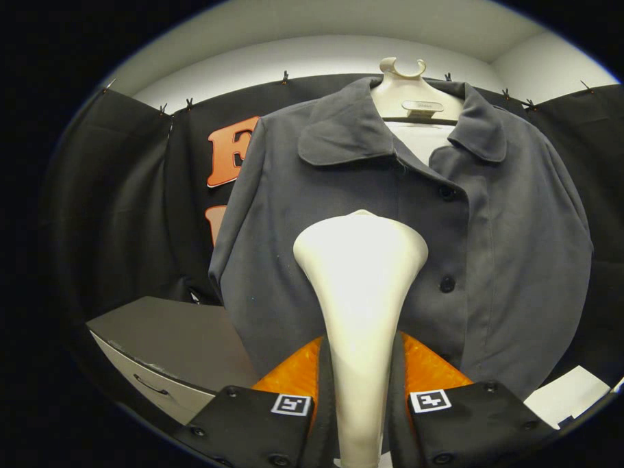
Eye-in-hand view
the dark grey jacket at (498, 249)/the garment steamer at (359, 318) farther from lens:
The dark grey jacket.
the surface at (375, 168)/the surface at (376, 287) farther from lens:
The surface at (375, 168).
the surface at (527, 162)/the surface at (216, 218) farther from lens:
The surface at (216, 218).
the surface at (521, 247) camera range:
0.158 metres.
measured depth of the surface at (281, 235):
0.210 metres.
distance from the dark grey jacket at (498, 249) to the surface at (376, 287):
0.152 metres.
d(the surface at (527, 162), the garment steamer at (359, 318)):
0.280 metres.
